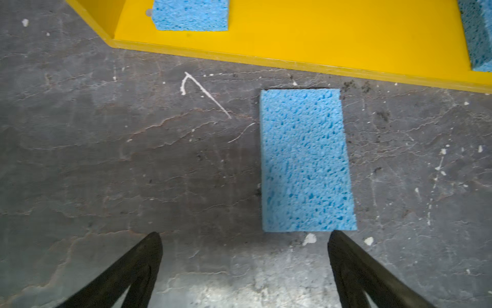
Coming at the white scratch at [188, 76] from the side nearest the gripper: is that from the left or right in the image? right
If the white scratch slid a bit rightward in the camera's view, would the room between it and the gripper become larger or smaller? smaller
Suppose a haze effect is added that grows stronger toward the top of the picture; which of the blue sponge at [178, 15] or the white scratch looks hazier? the blue sponge
